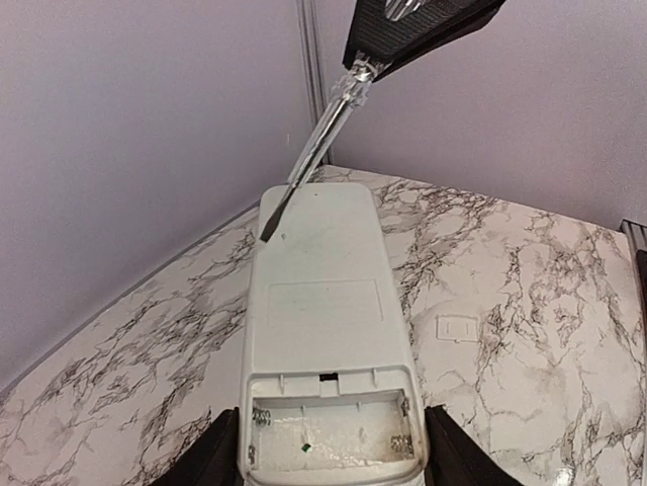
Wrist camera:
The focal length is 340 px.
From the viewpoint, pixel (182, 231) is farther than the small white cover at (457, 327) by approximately 21.9 centimetres.
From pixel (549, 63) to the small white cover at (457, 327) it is 49.4 centimetres.
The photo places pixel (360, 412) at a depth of 9.3 centimetres.
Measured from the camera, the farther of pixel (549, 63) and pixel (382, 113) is pixel (382, 113).
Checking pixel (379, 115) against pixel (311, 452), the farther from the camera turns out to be pixel (379, 115).
